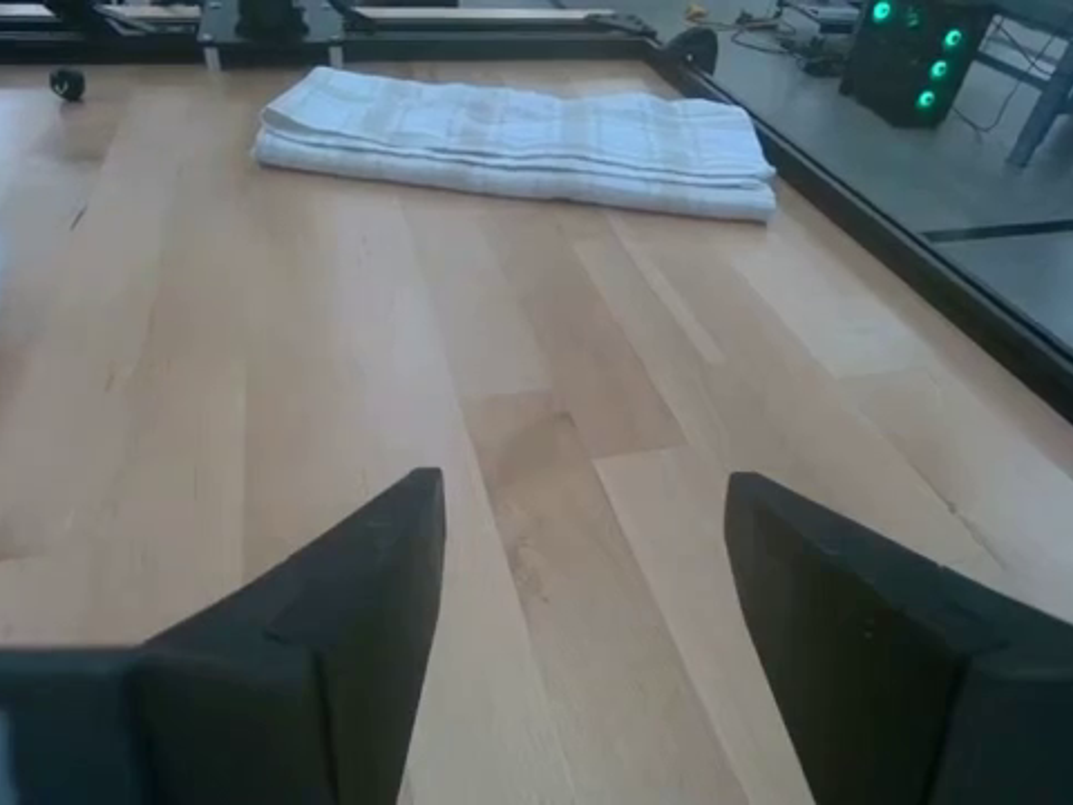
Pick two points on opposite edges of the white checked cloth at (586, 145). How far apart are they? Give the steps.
Physical size ≈ 35.2 cm
Endpoints: (262, 112), (769, 165)
Apparent size = sqrt((769 - 262)^2 + (165 - 112)^2) = 510 px
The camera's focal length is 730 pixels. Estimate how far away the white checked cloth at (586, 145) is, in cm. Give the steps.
Depth = focal length * physical size / apparent size = 730 * 35.2 / 510 = 50.4 cm
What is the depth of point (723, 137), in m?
0.53
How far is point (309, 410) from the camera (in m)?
0.32
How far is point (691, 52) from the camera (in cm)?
69.6
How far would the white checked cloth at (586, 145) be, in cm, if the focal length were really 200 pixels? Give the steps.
Depth = focal length * physical size / apparent size = 200 * 35.2 / 510 = 13.8 cm
